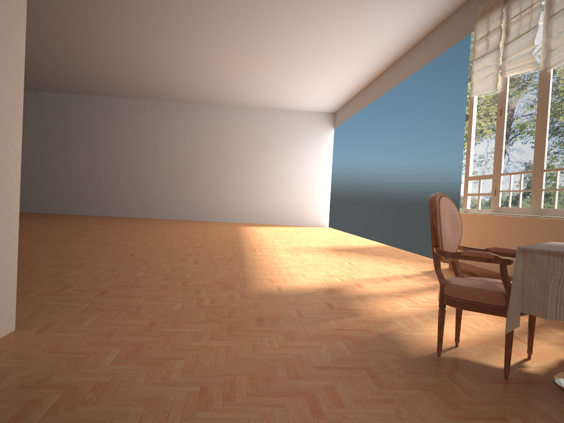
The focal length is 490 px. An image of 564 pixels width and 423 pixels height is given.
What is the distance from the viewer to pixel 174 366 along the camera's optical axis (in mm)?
2373

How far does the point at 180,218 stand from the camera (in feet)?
54.8

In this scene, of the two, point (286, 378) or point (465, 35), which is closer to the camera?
point (286, 378)

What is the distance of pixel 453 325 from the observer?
139 inches

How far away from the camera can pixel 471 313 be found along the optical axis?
13.1 feet

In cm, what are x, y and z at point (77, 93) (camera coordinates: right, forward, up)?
(-670, 1603, 407)

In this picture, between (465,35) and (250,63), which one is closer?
(465,35)

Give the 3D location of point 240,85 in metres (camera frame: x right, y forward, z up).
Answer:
(-1.15, 13.63, 3.69)

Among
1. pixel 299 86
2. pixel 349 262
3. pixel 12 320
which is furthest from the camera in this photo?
pixel 299 86

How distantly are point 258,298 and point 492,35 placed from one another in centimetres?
474

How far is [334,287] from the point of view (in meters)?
4.88

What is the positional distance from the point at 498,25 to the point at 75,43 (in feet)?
28.1

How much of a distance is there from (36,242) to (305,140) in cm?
1101

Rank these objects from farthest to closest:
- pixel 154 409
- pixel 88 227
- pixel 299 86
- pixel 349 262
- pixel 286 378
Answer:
pixel 299 86, pixel 88 227, pixel 349 262, pixel 286 378, pixel 154 409

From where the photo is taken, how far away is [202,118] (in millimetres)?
16639

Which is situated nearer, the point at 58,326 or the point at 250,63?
the point at 58,326

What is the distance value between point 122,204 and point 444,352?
15101mm

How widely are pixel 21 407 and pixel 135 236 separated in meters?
7.76

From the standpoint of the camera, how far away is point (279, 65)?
11.5 meters

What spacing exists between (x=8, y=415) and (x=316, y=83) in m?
12.1

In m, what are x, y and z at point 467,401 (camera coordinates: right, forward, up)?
(0.81, 2.14, -0.80)

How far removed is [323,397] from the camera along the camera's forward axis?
6.87 feet

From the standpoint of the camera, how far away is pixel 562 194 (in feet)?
16.0
